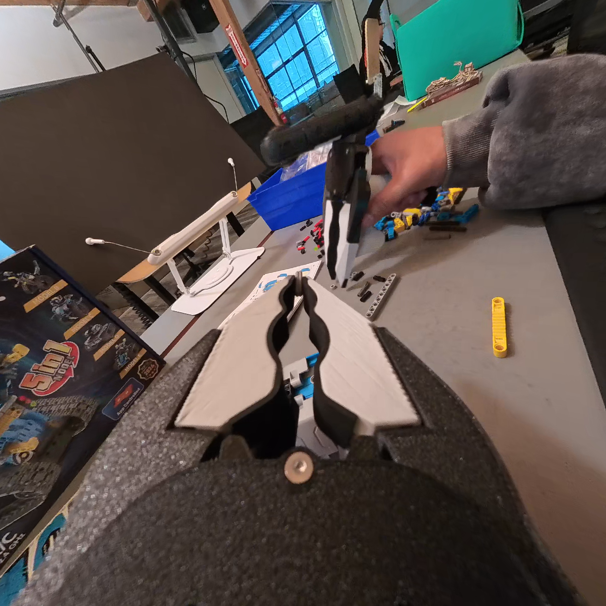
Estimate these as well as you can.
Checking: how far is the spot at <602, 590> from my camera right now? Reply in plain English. Somewhere near 0.102 m.
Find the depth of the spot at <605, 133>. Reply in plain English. Around 0.195 m.
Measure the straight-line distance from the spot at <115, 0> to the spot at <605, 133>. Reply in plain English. About 5.723 m.
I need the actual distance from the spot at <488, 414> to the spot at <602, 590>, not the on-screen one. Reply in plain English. Approximately 0.075 m.
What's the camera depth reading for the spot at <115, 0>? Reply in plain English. 3.384 m or so.
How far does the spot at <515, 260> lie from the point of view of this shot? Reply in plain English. 0.240 m, roughly.
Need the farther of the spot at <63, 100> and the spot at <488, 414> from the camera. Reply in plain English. The spot at <63, 100>, I'd say.
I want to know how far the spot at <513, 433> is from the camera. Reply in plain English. The depth is 0.150 m.
